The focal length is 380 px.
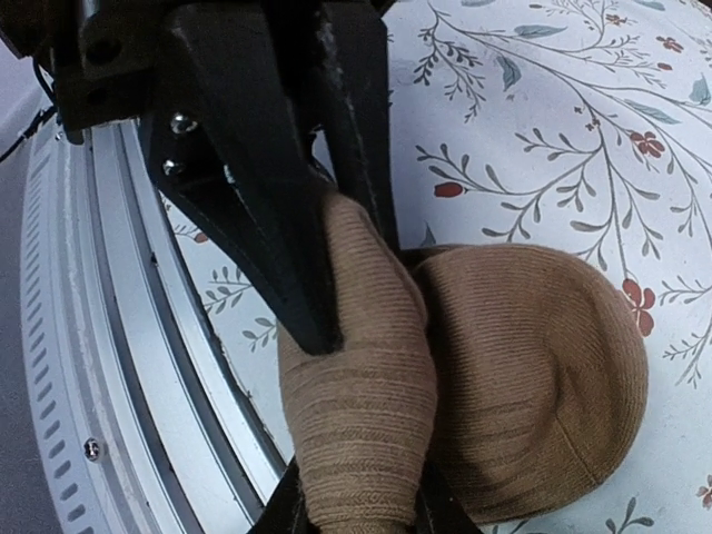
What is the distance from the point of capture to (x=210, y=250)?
151 millimetres

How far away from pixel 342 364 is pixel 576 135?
0.130 meters

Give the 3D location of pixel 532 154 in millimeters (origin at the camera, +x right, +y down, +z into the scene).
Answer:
(67, -42, 132)

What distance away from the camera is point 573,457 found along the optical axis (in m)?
0.080

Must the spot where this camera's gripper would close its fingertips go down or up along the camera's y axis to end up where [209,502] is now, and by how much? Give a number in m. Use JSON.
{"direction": "down", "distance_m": 0.031}

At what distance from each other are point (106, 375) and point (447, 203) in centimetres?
16.1

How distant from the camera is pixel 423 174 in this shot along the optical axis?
140 mm

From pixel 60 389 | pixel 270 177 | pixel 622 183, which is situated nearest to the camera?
pixel 270 177

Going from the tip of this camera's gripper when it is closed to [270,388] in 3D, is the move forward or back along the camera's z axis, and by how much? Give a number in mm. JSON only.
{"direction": "forward", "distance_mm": 27}

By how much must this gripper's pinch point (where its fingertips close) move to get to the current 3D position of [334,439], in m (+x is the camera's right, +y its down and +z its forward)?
(-0.006, -0.019, -0.027)

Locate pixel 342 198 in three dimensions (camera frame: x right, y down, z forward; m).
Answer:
(-0.003, -0.014, 0.082)

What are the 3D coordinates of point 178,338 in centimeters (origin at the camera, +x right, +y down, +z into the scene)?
(-7.2, 3.0, 13.9)

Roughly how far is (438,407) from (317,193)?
0.201 feet

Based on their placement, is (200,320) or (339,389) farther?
(200,320)

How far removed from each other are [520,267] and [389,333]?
0.139 ft

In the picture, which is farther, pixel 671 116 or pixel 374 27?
pixel 671 116

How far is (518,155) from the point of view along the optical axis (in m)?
0.133

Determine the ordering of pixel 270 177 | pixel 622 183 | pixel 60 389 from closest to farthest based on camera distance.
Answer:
pixel 270 177, pixel 622 183, pixel 60 389

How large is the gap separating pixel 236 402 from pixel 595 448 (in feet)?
0.371

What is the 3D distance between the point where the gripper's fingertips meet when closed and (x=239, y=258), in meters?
0.062

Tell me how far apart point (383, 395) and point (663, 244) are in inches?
4.48

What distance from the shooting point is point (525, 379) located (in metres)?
0.088

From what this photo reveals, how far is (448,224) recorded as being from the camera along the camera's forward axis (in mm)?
129

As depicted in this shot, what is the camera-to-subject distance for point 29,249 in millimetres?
199

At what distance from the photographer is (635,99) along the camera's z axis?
0.427ft

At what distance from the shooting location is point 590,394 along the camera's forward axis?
0.270ft

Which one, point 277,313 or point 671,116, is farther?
point 671,116
